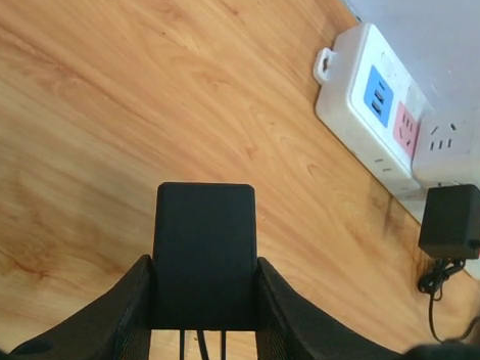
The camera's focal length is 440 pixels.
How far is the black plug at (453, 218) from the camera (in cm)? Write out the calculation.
Real size ~ 5.4 cm
Opposite edges: (447, 258), (458, 185)
Size in pixels = sqrt((458 - 447)**2 + (258 - 185)**2) = 74 px
Distance from the camera = focal length * real size / size in pixels = 440 * 5.4 / 74 = 32.1 cm
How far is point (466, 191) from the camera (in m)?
0.315
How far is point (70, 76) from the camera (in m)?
0.199
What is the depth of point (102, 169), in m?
0.205
